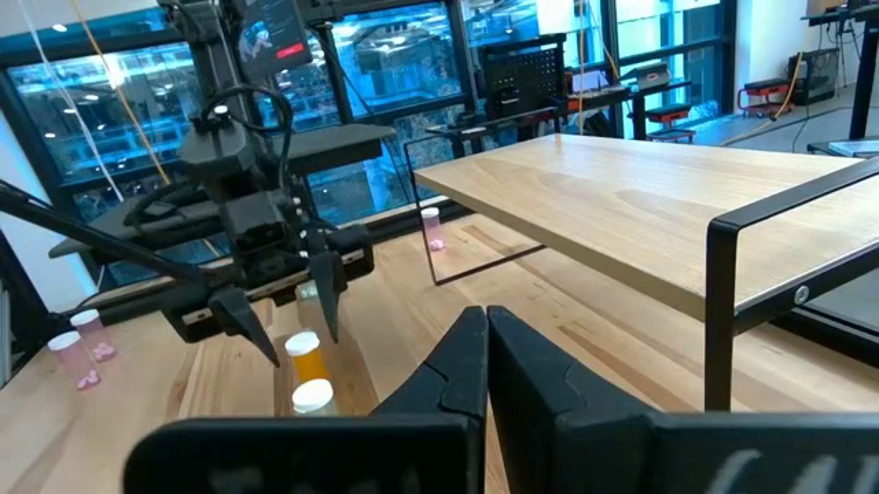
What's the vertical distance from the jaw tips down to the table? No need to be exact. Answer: 0.19 m
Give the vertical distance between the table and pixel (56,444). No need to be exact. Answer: 0.00 m
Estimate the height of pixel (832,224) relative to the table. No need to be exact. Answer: 0.15 m
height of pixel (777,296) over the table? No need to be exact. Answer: 0.14 m
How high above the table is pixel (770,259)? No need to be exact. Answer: 0.15 m
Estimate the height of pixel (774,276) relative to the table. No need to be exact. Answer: 0.15 m
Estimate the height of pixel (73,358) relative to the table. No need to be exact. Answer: 0.04 m
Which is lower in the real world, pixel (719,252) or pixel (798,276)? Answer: pixel (798,276)
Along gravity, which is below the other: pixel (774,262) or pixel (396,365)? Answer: pixel (396,365)
